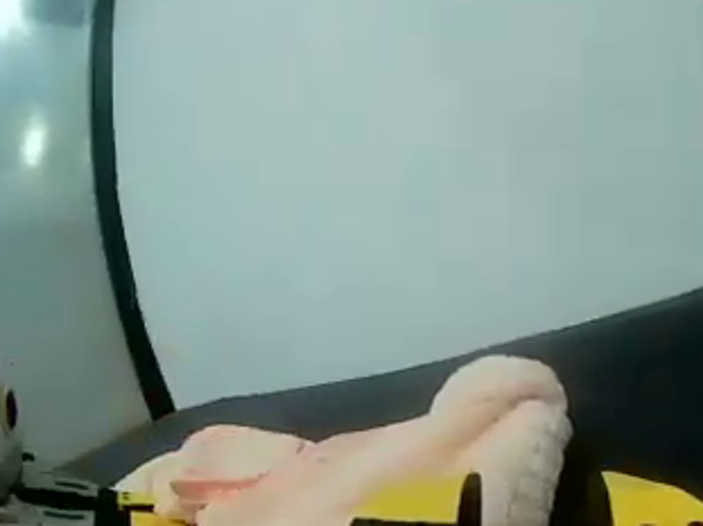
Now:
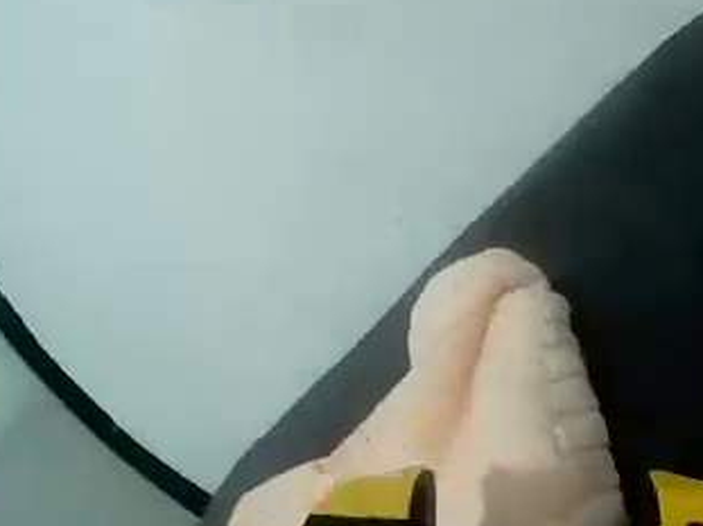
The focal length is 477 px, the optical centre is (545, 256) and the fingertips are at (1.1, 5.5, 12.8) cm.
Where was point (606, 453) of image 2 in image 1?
out of view
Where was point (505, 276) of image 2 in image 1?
[537, 387]
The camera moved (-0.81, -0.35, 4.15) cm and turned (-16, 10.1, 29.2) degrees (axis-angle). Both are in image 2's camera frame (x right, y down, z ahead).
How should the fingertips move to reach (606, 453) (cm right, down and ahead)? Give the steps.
Same point in image 1: out of view, so can't triangulate
Estimated depth ≈ 13.0 cm
Right of the camera ≈ 1.8 cm
Down from the camera ≈ 5.8 cm
Offset = (right, down, depth) - fingertips = (1.8, 5.8, 13.0) - (1.1, 5.5, 12.8) = (0.7, 0.3, 0.2) cm
Between the fingers? yes
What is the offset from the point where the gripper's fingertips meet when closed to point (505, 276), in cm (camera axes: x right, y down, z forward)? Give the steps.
Same point in image 1: (537, 387)
Lens distortion: too large to triangulate
Estimated depth ≈ 20.5 cm
Right of the camera = (x - centre x) × depth / focal length = (505 - 545) × 20.5 / 477 = -1.7 cm
Down from the camera = (y - centre y) × depth / focal length = (276 - 256) × 20.5 / 477 = 0.9 cm
Offset = (right, down, depth) - fingertips = (-1.7, 0.9, 20.5) - (1.1, 5.5, 12.8) = (-2.8, -4.6, 7.7) cm
Between the fingers? no
